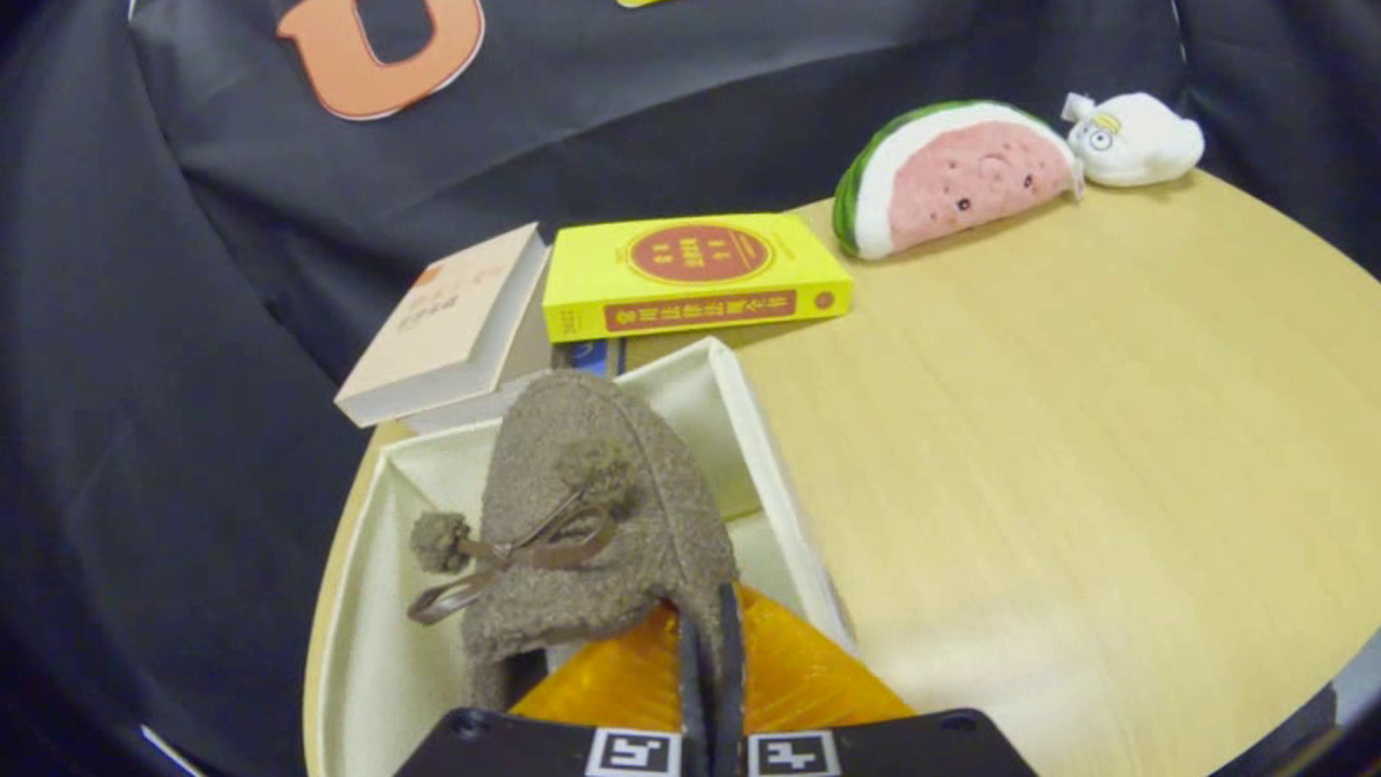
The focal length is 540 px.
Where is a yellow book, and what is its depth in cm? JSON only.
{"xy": [683, 273], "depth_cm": 45.6}
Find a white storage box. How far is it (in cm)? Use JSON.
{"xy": [386, 682], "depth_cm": 14.6}
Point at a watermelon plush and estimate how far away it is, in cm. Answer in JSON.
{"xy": [964, 161], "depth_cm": 47.4}
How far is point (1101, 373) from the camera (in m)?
0.336
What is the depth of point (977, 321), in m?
0.427
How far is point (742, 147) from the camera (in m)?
0.733
